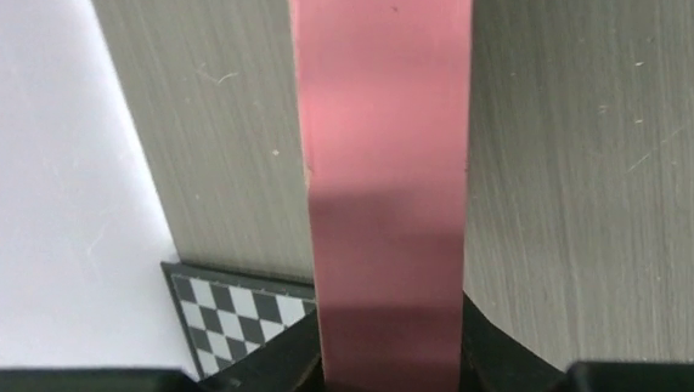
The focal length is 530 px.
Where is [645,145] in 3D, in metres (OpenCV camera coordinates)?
(0.186, -0.032, 0.309)

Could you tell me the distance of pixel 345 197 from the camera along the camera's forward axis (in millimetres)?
74

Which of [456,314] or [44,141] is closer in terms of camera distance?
[456,314]

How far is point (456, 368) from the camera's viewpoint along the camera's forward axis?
81 mm

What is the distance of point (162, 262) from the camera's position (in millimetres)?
682

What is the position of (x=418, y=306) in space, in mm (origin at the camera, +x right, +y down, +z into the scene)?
(11, 17, 78)

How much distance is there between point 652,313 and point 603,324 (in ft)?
0.119

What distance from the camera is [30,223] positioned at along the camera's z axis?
57.7 centimetres

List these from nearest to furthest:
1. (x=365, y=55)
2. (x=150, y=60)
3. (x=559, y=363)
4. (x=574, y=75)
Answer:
(x=365, y=55) → (x=574, y=75) → (x=559, y=363) → (x=150, y=60)

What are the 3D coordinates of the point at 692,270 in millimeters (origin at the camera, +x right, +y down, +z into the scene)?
(224, 48, 316)

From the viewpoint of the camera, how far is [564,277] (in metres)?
0.373

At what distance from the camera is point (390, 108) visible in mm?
70

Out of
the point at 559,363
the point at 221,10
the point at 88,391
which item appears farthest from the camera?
the point at 221,10

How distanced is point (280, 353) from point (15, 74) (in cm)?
59.7

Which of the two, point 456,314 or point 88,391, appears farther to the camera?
point 456,314

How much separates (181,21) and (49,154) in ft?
0.695

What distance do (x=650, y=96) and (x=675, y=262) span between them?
0.111m

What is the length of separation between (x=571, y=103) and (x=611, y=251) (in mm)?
107

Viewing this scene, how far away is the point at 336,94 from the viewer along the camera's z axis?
0.230ft

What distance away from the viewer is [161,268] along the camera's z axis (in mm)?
685

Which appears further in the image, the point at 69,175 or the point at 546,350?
the point at 69,175

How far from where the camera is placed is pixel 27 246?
0.574m

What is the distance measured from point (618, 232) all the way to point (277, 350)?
0.318 metres
